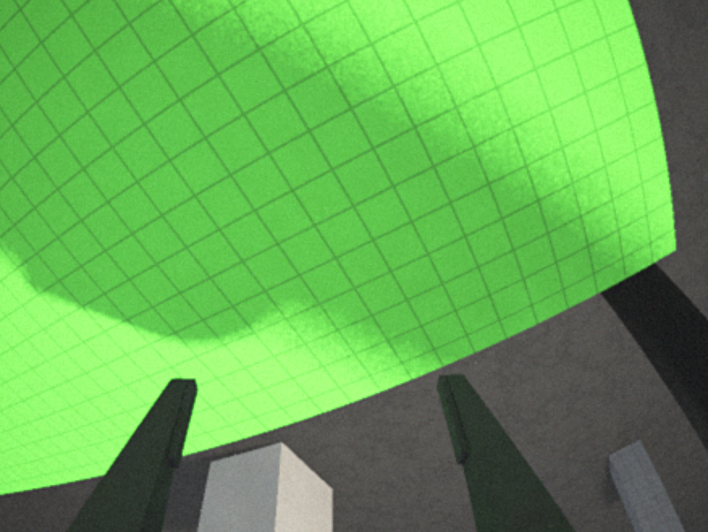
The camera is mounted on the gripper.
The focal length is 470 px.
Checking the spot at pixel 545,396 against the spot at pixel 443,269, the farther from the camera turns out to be the spot at pixel 545,396.
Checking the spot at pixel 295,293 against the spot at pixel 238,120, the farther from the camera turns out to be the spot at pixel 295,293.
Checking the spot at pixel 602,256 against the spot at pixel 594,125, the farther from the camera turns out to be the spot at pixel 602,256.
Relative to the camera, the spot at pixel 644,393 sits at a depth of 117.3 cm.
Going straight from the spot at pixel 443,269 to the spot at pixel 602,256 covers 4.7 cm.
